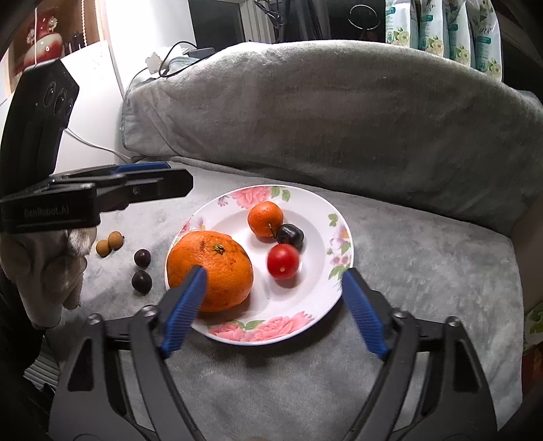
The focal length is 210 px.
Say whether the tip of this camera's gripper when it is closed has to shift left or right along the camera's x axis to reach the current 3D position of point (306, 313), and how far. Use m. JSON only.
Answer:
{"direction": "right", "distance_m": 0.024}

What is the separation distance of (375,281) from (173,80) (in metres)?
0.407

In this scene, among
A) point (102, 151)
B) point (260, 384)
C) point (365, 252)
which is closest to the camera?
point (260, 384)

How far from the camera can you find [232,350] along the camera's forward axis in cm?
14.2

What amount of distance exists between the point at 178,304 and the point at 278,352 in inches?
4.05

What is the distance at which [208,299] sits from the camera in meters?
0.131

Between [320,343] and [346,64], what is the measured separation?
263mm

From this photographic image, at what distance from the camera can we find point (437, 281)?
0.494ft

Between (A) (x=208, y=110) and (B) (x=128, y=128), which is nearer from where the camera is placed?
(A) (x=208, y=110)

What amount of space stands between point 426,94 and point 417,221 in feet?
0.486

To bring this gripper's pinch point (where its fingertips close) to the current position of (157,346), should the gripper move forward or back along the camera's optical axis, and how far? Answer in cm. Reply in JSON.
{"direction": "back", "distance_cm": 7.5}

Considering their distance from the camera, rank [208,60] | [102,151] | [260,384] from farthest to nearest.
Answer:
[102,151] > [208,60] > [260,384]

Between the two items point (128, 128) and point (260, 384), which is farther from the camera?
point (128, 128)

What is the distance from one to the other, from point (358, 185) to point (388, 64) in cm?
16.0

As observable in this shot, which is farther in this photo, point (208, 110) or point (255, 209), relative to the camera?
point (208, 110)

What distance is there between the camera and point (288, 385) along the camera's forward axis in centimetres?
11.6

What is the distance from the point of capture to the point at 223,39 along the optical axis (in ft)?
2.307

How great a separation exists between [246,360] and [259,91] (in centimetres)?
28.1

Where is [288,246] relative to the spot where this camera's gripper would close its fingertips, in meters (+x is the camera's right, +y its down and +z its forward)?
(0.013, -0.009, 0.050)

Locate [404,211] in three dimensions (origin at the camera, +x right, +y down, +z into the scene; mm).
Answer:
(165, -3, 225)

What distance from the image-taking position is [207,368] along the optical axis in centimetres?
13.0

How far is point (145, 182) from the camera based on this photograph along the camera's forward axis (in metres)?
0.101

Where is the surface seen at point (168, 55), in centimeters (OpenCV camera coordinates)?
(-21.1, -32.1, 29.1)

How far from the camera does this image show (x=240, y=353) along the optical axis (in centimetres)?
13.9

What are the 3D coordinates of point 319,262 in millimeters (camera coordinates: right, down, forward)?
(42, 43, 181)

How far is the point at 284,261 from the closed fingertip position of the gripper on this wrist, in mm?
42

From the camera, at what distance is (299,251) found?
204 millimetres
